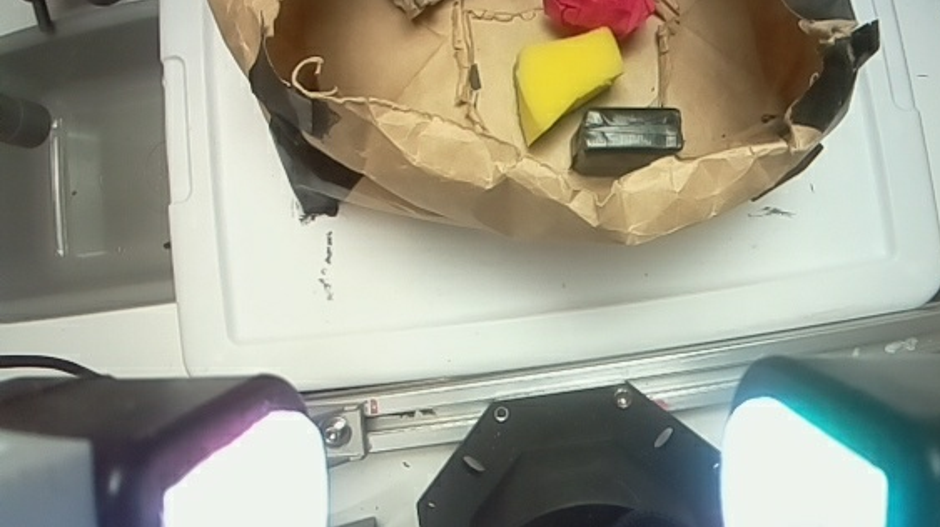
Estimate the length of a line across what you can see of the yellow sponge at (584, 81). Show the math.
Real span ≈ 5.4 cm
Endpoints: (519, 98), (621, 72)
Span in the image = √((621 - 519)² + (98 - 72)²) = 105 px
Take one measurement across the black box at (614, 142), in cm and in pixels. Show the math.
Real span ≈ 5.2 cm
Endpoints: (571, 144), (681, 141)
Span in the image = √((681 - 571)² + (144 - 141)²) = 110 px
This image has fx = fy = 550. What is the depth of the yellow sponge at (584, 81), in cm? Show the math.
Depth = focal length · real span / span in the image = 550 · 5.4 / 105 = 28.3 cm
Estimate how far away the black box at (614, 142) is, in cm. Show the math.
Depth = focal length · real span / span in the image = 550 · 5.2 / 110 = 26.0 cm
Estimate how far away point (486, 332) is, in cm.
28.4
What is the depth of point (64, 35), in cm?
31.3
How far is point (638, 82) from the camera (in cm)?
30.0
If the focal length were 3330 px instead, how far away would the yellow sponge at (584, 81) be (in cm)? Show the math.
Depth = focal length · real span / span in the image = 3330 · 5.4 / 105 = 171.3 cm
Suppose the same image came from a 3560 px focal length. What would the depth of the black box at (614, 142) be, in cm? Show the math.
Depth = focal length · real span / span in the image = 3560 · 5.2 / 110 = 168.3 cm
